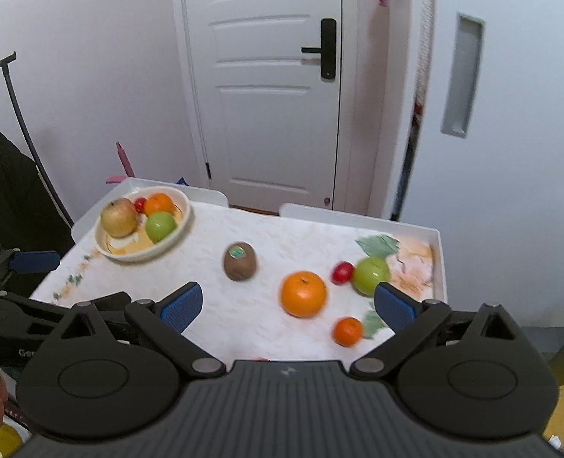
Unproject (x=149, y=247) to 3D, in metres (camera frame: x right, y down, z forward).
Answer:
(-0.210, 0.031, 0.404)

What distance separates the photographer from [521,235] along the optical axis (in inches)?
16.72

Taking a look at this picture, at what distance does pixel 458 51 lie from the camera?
0.908 ft

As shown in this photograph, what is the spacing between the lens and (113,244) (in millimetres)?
450

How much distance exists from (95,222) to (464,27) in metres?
0.75

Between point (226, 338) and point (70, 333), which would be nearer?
point (70, 333)

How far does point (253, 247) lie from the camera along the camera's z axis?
44.7 cm

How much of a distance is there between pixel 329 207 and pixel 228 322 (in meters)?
1.26

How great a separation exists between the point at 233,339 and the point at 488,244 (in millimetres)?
527

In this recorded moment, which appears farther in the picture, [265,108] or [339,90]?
[265,108]

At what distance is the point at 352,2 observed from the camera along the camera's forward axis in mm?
803

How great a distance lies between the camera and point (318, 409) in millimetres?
45

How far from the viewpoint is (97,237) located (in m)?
0.43

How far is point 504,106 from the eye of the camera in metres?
0.30

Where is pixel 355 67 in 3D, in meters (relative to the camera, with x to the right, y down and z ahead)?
(0.309, -0.676, 0.996)

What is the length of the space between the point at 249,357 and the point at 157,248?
0.731 feet

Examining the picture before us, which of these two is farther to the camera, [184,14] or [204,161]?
[204,161]

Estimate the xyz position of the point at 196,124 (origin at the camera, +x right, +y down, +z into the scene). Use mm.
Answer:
(-482, -581, 1427)

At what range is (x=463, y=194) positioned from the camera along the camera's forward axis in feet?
1.39

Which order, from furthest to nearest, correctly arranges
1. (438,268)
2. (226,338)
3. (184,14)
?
(184,14) > (438,268) > (226,338)

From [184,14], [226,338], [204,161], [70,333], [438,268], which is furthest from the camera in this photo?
[204,161]

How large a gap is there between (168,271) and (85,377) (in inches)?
15.49

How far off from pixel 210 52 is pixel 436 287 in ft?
4.45
